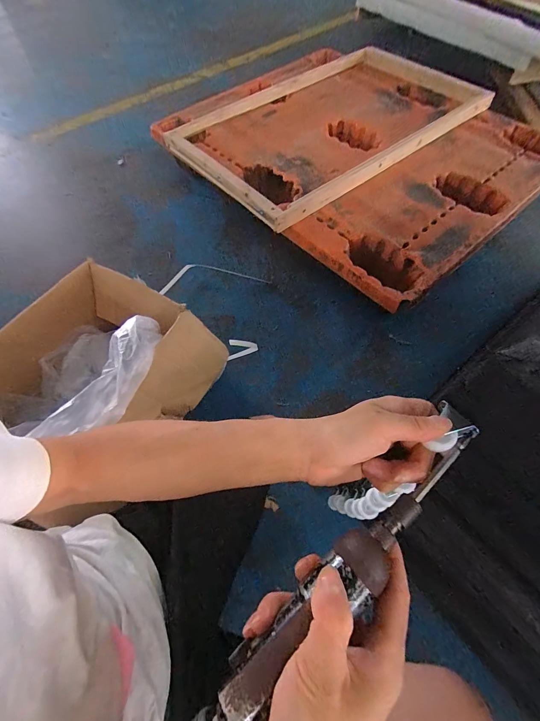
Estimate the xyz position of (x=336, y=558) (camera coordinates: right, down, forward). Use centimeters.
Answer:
(4.7, 14.1, 22.2)

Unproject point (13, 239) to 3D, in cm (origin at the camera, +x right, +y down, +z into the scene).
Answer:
(-106.0, -49.9, 128.6)

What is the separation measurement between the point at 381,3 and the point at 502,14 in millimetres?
638

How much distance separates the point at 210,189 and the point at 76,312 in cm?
77.0

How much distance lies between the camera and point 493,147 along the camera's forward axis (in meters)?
1.02

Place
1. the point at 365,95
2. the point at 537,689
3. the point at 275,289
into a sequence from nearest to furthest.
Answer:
the point at 537,689 → the point at 275,289 → the point at 365,95

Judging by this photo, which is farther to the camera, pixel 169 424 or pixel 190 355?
pixel 190 355

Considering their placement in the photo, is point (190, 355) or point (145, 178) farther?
point (145, 178)

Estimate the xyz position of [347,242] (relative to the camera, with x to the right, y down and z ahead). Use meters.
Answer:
(0.215, -0.329, 0.868)

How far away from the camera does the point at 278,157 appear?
1039 mm

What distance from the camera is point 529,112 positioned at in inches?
57.84

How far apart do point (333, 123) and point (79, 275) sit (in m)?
1.07

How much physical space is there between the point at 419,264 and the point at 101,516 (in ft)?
2.91

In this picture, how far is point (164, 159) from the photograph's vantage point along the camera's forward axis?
130.3 centimetres

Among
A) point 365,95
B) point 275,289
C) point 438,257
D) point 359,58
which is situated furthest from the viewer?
point 359,58

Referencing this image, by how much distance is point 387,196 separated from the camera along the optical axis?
0.94m

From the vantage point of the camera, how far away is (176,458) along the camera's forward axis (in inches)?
11.17

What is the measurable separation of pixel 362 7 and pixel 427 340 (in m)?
2.17

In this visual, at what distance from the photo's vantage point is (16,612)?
0.739ft

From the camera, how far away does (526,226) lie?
44.91 inches

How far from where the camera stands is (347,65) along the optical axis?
1326 mm

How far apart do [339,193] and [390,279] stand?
1.058 ft

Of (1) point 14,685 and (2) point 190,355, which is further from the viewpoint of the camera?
(2) point 190,355
